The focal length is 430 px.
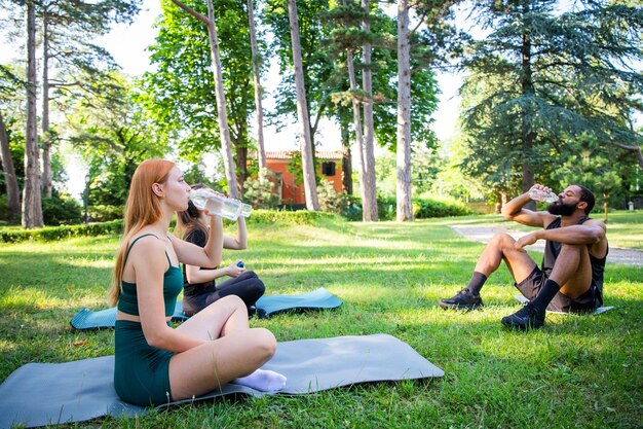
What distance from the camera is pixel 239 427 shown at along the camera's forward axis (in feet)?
7.45

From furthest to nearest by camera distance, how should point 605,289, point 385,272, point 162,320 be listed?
point 385,272 → point 605,289 → point 162,320

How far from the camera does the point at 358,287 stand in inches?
236

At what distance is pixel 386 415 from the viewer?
2.38 metres

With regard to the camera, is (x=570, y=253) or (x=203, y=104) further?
(x=203, y=104)

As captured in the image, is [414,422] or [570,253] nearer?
[414,422]

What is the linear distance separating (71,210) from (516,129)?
2147 centimetres

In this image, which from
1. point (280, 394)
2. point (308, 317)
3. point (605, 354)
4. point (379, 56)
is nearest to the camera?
point (280, 394)

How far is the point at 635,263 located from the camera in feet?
24.9

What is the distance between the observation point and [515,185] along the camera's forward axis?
88.0 feet

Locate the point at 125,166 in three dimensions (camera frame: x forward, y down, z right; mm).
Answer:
(23734, -2646, -10725)

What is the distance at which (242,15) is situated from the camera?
79.4 feet

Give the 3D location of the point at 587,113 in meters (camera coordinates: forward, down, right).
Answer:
(18.52, -4.30, 11.35)

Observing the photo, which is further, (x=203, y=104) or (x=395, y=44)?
(x=203, y=104)

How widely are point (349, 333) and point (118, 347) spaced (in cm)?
214

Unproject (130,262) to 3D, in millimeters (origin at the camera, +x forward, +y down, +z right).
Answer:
(2250, 251, -990)

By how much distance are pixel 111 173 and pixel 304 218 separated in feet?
53.6

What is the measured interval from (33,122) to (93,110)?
6709mm

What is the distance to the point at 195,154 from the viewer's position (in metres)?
27.0

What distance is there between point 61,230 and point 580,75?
19.7 metres

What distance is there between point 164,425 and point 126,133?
34475 millimetres

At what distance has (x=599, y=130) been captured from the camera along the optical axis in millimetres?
17438

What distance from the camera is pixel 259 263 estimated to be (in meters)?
8.41
